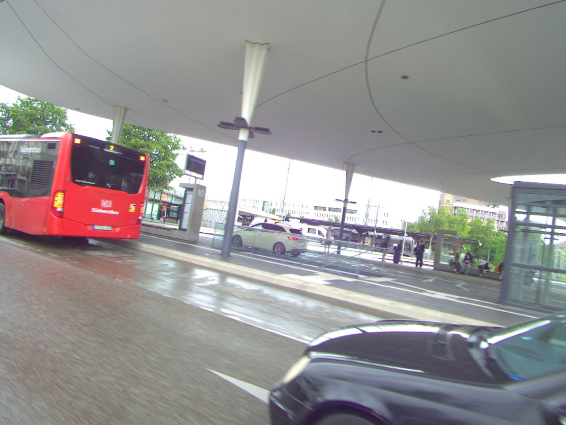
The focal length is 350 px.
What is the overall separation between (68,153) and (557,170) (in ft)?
78.1

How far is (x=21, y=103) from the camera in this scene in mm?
39459

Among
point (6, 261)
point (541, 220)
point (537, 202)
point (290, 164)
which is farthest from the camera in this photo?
point (290, 164)

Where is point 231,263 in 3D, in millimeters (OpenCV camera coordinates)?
(-1420, 1368, 9729)

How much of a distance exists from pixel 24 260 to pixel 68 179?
8.19 ft

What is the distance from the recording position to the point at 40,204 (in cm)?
977

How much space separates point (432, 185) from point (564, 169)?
424 inches

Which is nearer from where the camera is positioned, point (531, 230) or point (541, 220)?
point (541, 220)

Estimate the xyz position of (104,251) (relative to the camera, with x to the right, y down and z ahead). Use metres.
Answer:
(-5.01, 1.08, 10.18)

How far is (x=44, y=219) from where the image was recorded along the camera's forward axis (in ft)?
31.2

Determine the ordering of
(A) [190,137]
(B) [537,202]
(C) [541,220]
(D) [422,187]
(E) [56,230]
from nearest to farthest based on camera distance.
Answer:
(C) [541,220]
(E) [56,230]
(B) [537,202]
(A) [190,137]
(D) [422,187]

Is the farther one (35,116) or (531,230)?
(35,116)

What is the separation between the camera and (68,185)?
9.48 metres

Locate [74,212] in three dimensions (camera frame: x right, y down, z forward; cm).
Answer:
(-553, 2, 966)

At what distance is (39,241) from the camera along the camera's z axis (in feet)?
35.8

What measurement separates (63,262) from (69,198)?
234 cm

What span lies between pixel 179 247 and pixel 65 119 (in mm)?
37665

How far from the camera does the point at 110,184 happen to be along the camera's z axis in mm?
10345

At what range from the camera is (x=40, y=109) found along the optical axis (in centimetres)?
3872

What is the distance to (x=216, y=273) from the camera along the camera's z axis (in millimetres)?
9316

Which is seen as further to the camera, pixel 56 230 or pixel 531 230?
pixel 531 230

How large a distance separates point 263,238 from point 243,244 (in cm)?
128

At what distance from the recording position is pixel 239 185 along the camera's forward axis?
1173 cm
